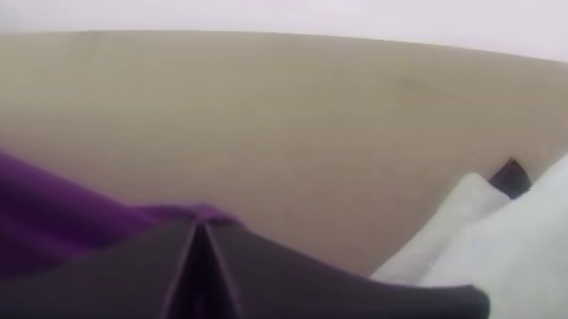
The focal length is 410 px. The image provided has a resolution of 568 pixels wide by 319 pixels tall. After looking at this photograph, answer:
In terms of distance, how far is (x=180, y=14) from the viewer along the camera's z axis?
1.504 feet

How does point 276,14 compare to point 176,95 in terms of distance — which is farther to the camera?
point 276,14

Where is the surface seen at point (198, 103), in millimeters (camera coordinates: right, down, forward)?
(-67, -44, 319)

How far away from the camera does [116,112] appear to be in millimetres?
328

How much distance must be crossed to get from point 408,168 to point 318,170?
63 mm

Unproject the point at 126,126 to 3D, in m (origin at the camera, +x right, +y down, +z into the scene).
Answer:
(-0.129, -0.026, 0.320)

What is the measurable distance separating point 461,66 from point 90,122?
1.028 feet

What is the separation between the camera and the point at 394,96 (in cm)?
29.7

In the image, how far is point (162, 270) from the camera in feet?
0.20

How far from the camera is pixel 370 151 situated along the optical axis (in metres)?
0.28

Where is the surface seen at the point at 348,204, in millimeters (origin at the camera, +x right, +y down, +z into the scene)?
(43, 30, 272)

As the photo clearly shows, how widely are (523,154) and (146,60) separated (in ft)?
1.05

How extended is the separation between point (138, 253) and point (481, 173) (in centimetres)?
25.7

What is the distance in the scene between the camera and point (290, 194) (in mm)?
280

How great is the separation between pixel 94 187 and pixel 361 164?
0.20 meters

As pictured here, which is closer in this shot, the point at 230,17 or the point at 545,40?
the point at 545,40

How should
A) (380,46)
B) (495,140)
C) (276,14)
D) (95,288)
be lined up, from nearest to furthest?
(95,288), (495,140), (380,46), (276,14)

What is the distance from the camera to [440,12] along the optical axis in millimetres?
369

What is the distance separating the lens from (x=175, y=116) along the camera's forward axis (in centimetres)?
31.7

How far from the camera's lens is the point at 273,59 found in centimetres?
32.6

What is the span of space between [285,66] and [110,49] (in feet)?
0.57

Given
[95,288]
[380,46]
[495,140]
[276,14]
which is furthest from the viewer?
[276,14]

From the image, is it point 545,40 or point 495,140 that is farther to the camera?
point 545,40
